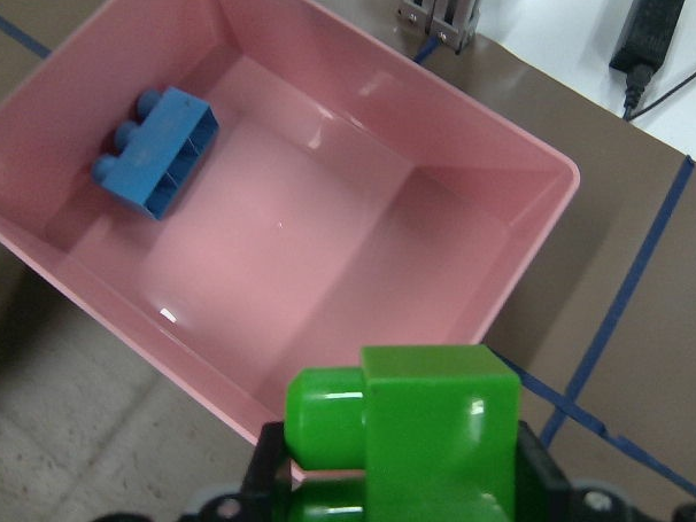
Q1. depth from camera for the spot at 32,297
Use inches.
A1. Maybe 15.9 in.

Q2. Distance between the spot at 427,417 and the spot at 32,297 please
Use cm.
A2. 37.5 cm or so.

